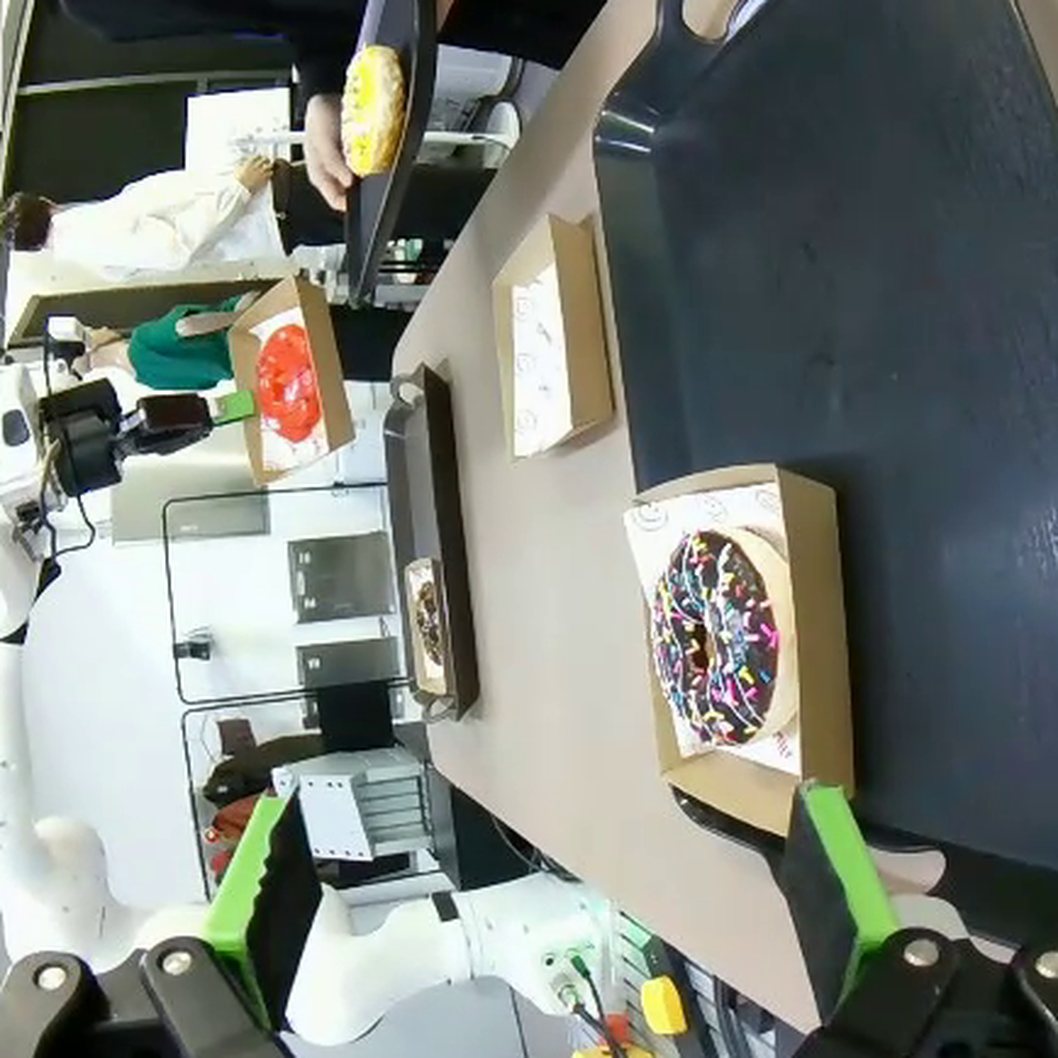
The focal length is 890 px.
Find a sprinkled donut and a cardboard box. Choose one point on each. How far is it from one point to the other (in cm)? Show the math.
Sprinkled donut: at (725, 654), depth ≈ 35.5 cm
Cardboard box: at (752, 791), depth ≈ 34.8 cm
Difference across the image ≈ 5.7 cm
Depth difference = 35.5 - 34.8 = 0.7 cm
Distance = √(difference across the image² + depth difference²) = √(5.7² + 0.7²) = 5.7 cm
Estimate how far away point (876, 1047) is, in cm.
7.5
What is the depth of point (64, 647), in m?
3.71
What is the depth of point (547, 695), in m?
0.69
